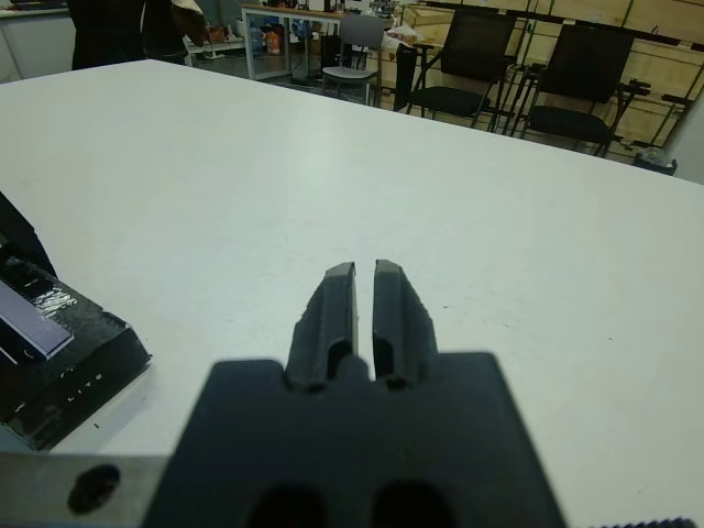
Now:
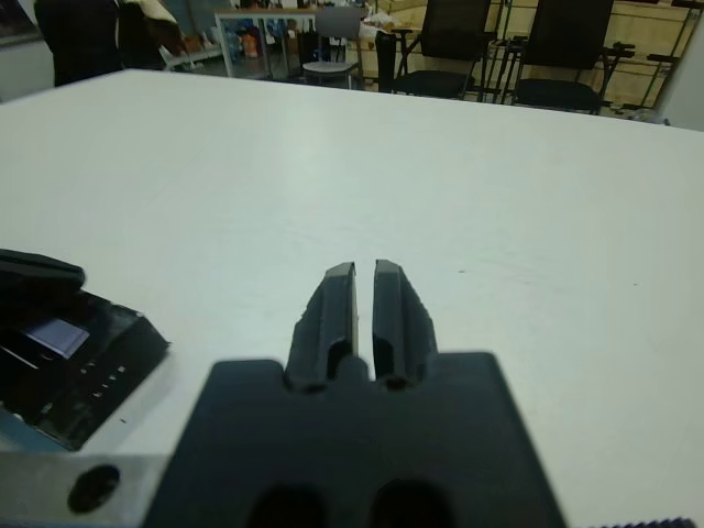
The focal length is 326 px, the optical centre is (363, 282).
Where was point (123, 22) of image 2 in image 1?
[150, 8]
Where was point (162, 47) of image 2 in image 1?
[185, 36]
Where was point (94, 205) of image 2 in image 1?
[95, 199]
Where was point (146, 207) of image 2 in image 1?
[147, 207]
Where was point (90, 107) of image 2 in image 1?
[105, 94]
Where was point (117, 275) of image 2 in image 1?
[108, 275]
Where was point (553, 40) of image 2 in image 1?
[571, 71]
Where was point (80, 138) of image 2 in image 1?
[91, 126]
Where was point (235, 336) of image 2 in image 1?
[215, 351]
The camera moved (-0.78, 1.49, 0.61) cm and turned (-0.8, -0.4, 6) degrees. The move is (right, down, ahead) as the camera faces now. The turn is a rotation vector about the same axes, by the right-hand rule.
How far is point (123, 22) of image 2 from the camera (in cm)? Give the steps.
Match in image 1: (150, 8)
Lens distortion: too large to triangulate
Estimated depth ≈ 169.4 cm
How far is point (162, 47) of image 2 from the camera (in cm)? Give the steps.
Match in image 1: (185, 36)
Lens distortion: small
Corrected for the turn = (185, 36) rotated by (0.8, 0.4, -6) degrees = (161, 50)
Shift in y = 50 − 47 = 3 px, too small to triangulate
Estimated depth ≈ 203.2 cm
